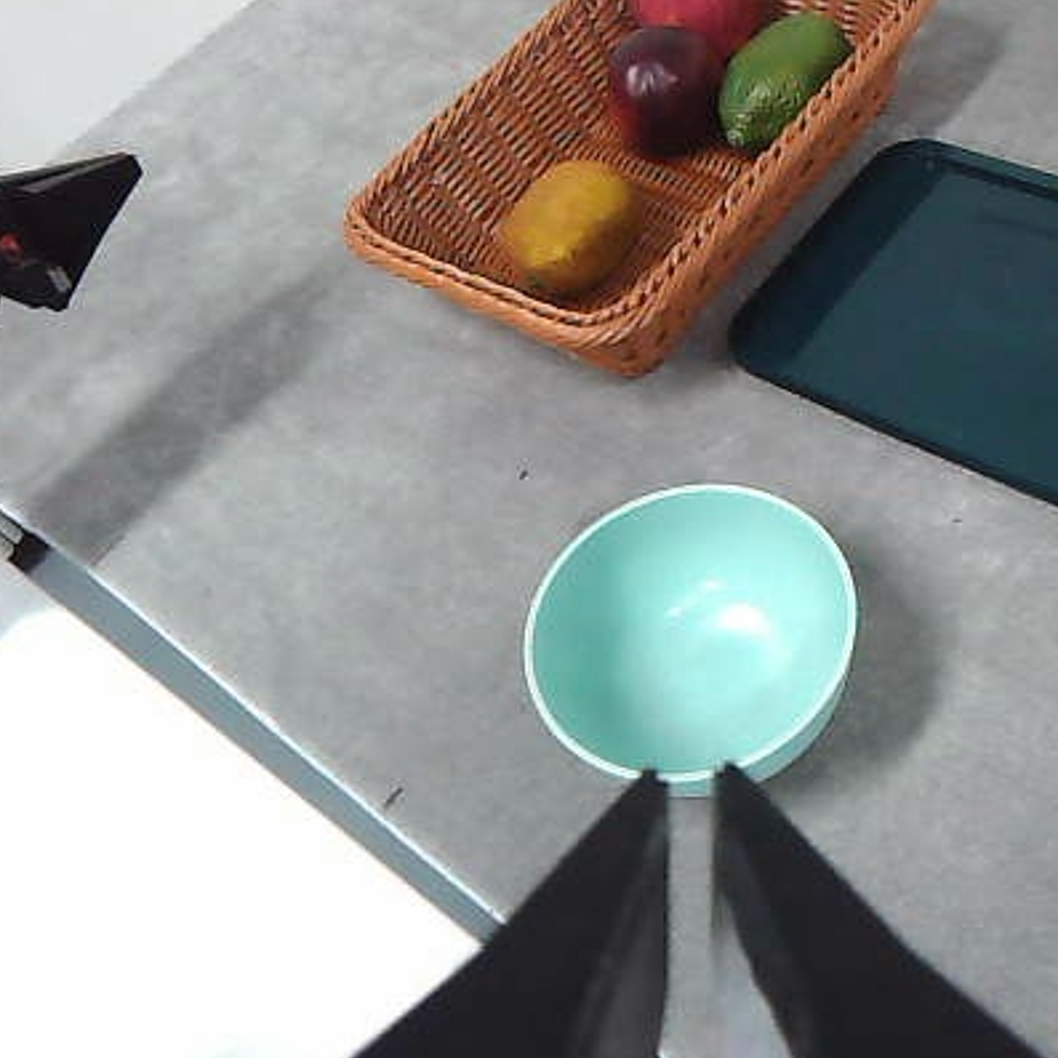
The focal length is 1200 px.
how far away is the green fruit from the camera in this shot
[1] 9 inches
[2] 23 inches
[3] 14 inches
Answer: 2
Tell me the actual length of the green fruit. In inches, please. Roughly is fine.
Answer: 3 inches
